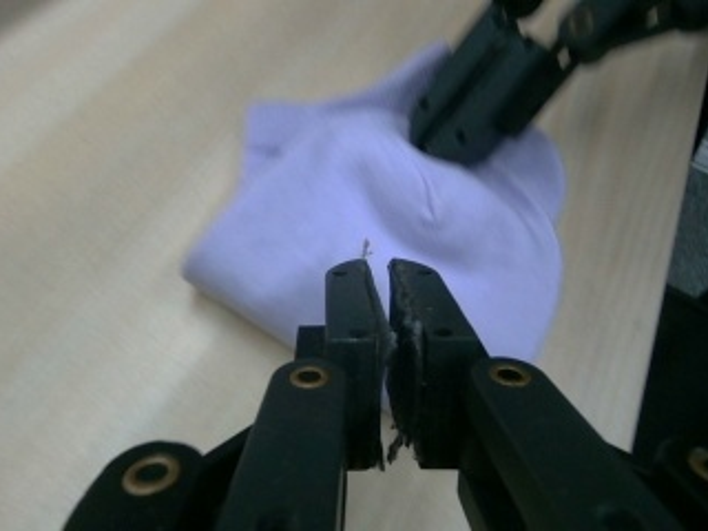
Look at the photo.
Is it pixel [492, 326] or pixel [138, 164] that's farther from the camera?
Pixel [138, 164], I'd say.
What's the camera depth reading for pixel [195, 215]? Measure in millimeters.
Maybe 141 millimeters.
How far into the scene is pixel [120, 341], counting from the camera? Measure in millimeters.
Its depth is about 122 millimeters.
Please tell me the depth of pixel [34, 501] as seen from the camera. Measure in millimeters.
It's about 103 millimeters away.
